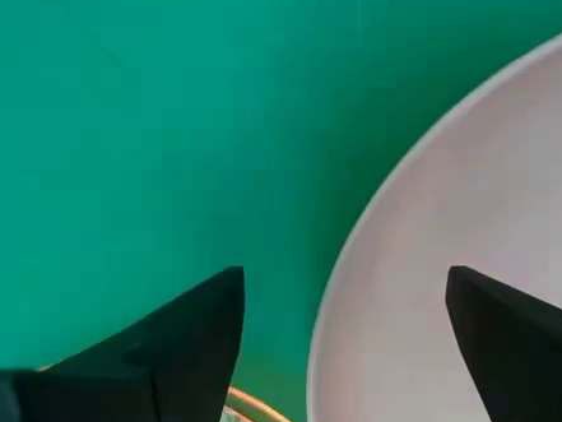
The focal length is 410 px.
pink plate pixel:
column 535, row 177
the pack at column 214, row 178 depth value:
No pack visible.
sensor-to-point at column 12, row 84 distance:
0.120 m.
